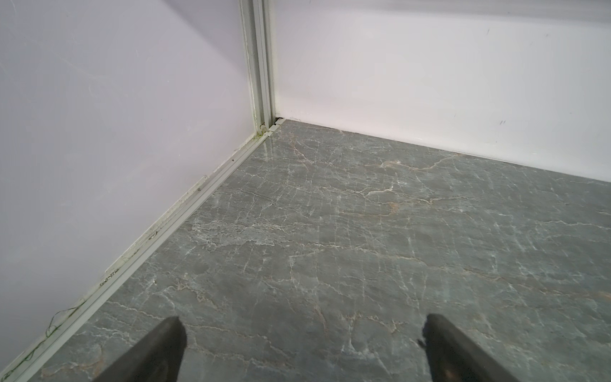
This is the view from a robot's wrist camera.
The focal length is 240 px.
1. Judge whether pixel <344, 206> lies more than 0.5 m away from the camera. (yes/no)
no
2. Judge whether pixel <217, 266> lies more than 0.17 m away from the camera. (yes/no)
yes
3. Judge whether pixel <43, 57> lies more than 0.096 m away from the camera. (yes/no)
yes
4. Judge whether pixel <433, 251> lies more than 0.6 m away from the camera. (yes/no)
no
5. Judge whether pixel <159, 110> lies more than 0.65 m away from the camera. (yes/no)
no
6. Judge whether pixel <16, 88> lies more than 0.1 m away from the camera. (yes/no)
yes
